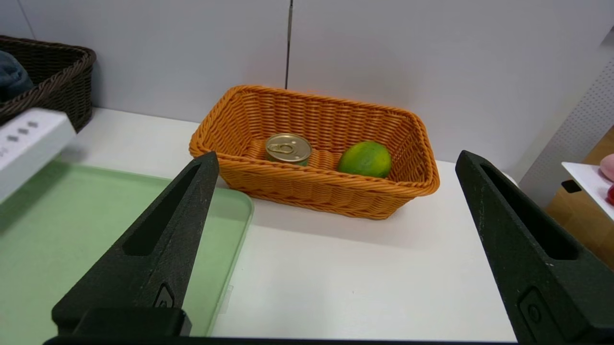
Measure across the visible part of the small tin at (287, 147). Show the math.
Real size ≈ 6.7 cm
Edge pixels: (265, 144), (311, 152)
Apparent size = √((311 − 265)² + (152 − 144)²) = 47 px
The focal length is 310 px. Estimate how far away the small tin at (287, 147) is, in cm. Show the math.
Distance from the camera = focal length × real size ÷ apparent size = 310 × 6.7 ÷ 47 = 44.2 cm
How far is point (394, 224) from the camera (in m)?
0.434
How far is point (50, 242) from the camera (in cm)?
34.5
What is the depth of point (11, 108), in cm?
36.8
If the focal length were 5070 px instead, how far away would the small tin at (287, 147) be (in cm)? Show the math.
Distance from the camera = focal length × real size ÷ apparent size = 5070 × 6.7 ÷ 47 = 722.7 cm
